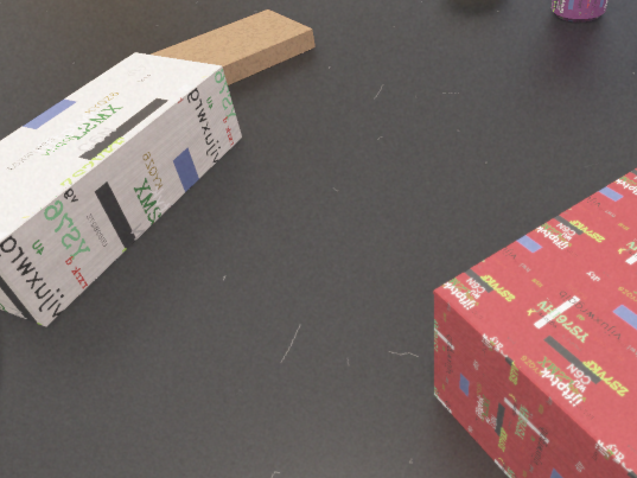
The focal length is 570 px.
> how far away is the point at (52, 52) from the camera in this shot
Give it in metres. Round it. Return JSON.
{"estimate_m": 0.77}
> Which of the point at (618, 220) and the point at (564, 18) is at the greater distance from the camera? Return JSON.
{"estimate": "point at (564, 18)"}
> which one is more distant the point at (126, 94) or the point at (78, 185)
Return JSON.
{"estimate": "point at (126, 94)"}
